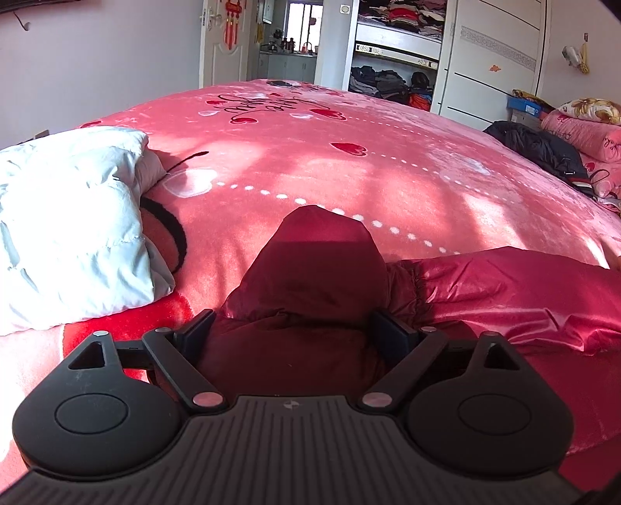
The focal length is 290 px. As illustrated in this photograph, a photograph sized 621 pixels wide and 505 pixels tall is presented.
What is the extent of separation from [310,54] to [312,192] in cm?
578.9

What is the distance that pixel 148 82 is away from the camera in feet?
4.666

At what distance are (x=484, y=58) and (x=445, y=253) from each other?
225.5 cm

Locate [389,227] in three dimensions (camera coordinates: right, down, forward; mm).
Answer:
(73, -14, 217)

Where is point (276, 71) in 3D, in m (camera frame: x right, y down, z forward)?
(-0.359, -3.375, 4.894)

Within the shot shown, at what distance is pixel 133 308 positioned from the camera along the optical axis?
12.9 cm

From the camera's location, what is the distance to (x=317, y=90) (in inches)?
40.27

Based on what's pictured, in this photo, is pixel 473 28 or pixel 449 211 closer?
pixel 449 211

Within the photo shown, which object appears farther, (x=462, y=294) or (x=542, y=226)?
(x=542, y=226)

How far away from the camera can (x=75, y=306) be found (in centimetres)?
10.4

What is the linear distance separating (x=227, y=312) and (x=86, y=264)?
0.237 feet

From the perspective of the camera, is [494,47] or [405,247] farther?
[494,47]

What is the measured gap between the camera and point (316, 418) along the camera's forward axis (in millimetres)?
55

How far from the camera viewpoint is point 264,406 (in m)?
0.058

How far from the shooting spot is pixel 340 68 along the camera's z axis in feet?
6.608

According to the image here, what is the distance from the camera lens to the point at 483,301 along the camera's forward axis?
5.23 inches

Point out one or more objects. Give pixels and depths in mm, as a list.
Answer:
- white quilted garment (65, 229): 115 mm
- red jacket (310, 272): 127 mm
- pink bedspread (349, 166): 305 mm

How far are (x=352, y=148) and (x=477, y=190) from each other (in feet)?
0.589
